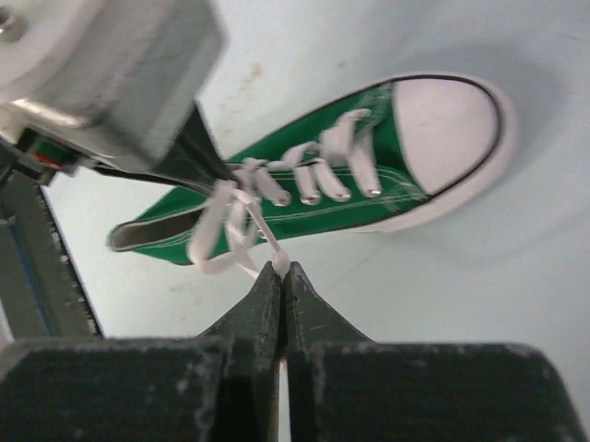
> Gripper yanks the white toe cap at pixel (445, 110) sideways, camera view: which way does it go, left or right? Return JSON.
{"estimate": "left"}
> If a printed copy of the photo were rotated by 180 degrees once, where would the white toe cap at pixel (445, 110) be, right or left? Return JSON.
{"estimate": "left"}
> From the camera's view, if a tape measure were pulled out from the shoe to reach the gripper, which way would it extend, left or right? Return JSON.
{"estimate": "left"}
